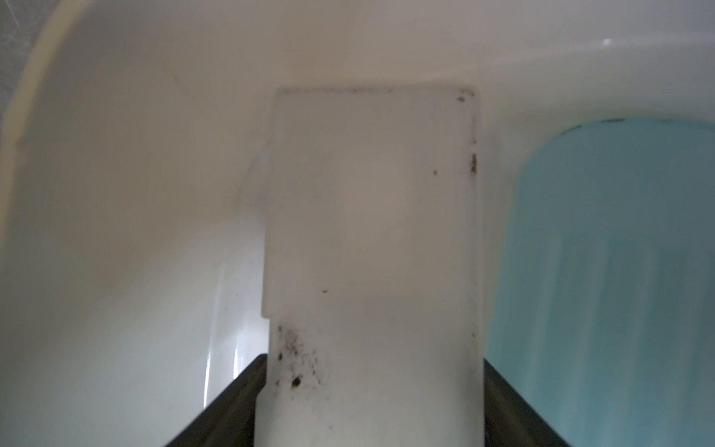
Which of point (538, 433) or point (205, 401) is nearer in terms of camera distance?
point (538, 433)

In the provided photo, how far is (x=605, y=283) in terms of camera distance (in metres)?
0.086

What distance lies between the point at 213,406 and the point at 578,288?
0.123 m

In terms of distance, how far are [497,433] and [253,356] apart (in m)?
0.115

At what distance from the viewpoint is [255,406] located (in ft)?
0.245

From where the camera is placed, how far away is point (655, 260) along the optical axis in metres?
0.082

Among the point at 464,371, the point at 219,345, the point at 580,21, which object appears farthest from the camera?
the point at 219,345

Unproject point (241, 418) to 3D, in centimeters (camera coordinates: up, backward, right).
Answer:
(-5.3, -7.3, -3.5)

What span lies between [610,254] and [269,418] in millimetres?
120

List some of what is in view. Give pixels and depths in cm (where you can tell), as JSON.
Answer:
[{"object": "frosted white pencil case", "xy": [371, 231]}, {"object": "teal pencil case", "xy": [619, 270], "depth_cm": 8.4}]

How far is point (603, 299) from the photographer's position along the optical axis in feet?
0.282

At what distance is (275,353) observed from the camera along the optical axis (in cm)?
7.6

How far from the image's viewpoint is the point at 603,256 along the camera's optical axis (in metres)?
0.085

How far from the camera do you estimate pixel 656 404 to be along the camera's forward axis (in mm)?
87

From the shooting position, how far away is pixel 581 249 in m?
0.087

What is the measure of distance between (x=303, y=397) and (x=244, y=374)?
21 mm

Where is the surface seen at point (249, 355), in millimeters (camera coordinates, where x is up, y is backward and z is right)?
(-65, -134, -59)

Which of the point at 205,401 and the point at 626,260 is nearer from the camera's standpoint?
the point at 626,260
